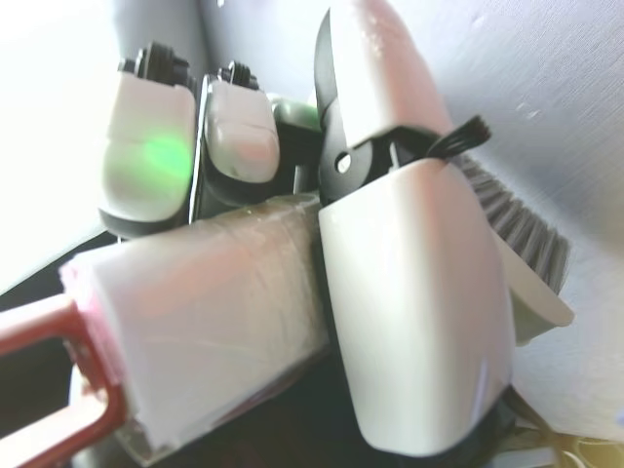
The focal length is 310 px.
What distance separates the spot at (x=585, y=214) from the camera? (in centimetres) 17.8 centimetres
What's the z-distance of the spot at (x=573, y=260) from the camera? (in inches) 7.9 inches
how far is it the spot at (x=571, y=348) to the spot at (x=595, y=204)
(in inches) 5.7 inches
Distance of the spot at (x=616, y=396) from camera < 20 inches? Yes
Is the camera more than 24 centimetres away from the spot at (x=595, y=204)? No
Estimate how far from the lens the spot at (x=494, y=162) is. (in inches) 7.8 inches
